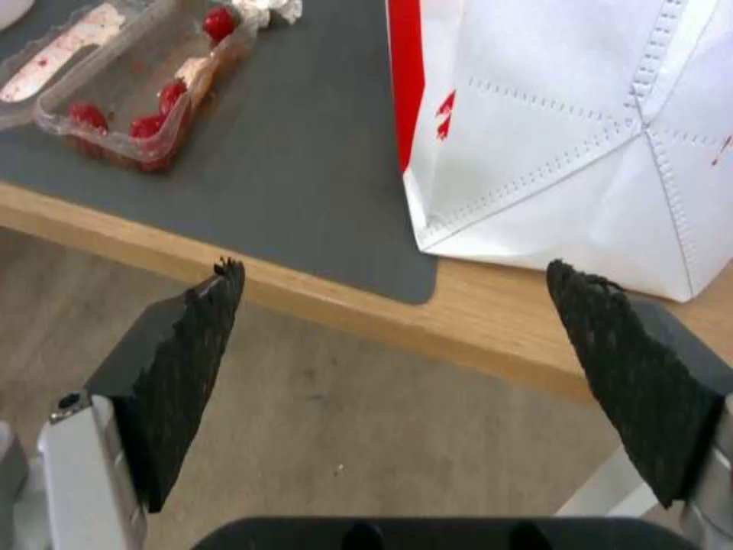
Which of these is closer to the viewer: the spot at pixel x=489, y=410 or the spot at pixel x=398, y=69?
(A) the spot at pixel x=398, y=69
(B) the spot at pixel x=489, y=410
A
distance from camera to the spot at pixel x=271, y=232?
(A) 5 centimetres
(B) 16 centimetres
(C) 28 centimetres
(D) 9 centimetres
C
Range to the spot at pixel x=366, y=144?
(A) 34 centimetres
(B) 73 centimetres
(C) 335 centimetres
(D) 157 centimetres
A
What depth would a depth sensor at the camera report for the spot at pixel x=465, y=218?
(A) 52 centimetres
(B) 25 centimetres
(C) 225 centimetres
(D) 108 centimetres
B
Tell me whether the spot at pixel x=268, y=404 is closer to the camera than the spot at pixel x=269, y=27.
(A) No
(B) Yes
A
